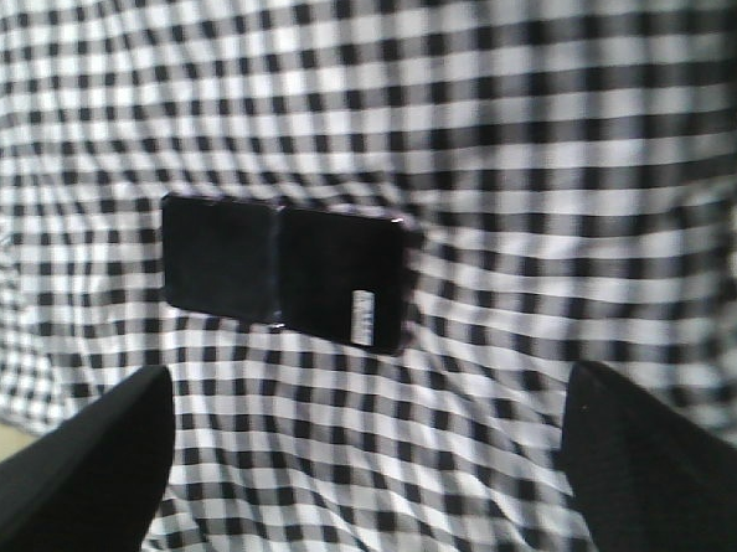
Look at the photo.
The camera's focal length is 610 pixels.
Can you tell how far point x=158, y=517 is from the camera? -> 38.8 cm
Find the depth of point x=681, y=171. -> 24.8 cm
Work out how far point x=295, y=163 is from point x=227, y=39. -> 7.1 cm
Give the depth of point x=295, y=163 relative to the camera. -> 31.1 cm
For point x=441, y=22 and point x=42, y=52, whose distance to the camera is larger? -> point x=42, y=52
